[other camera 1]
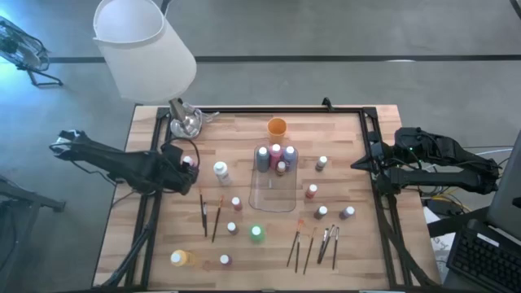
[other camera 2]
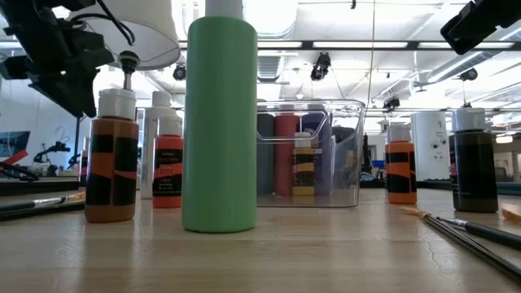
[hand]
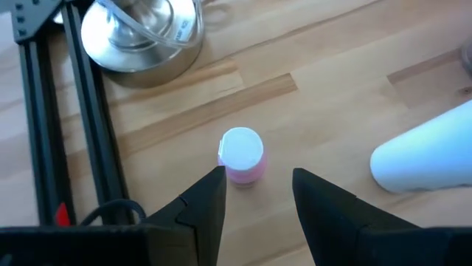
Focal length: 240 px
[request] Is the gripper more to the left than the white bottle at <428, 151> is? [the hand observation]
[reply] yes
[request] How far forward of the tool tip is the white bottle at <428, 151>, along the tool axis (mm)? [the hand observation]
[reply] 46
